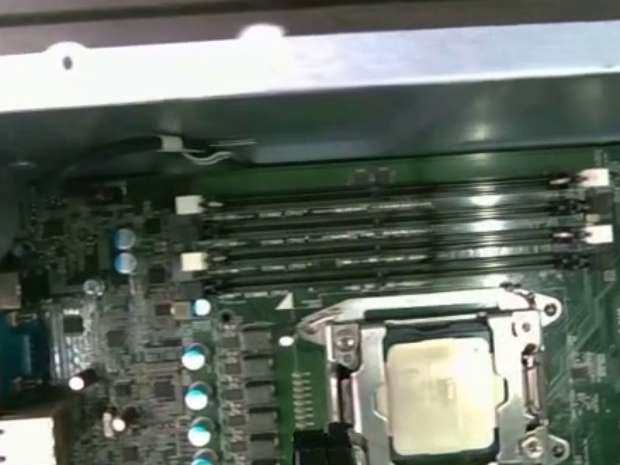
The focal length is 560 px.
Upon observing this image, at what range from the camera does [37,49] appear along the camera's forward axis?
0.06 m

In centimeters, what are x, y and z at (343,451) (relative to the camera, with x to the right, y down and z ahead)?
(0.8, 5.3, 13.5)

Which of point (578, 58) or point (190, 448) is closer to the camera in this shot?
point (578, 58)

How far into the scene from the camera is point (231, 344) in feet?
0.70

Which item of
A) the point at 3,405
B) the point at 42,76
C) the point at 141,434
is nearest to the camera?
the point at 42,76

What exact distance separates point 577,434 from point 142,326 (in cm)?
17.6

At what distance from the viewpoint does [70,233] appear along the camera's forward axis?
0.21 meters

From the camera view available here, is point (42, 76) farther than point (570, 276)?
No

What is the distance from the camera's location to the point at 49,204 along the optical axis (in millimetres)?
209

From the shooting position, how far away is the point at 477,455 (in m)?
0.21

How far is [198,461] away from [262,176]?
109 millimetres

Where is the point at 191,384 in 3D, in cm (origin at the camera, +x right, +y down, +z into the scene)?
(-4.5, 5.8, 21.2)

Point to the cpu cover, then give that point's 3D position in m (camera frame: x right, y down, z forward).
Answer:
(433,333), at (0.046, 0.038, 0.212)

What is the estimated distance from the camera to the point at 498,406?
0.21 metres

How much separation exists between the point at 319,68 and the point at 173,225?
15.6 cm

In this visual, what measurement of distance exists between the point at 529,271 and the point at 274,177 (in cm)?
10.5

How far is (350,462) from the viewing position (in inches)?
5.11

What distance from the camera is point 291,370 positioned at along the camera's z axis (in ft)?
0.71
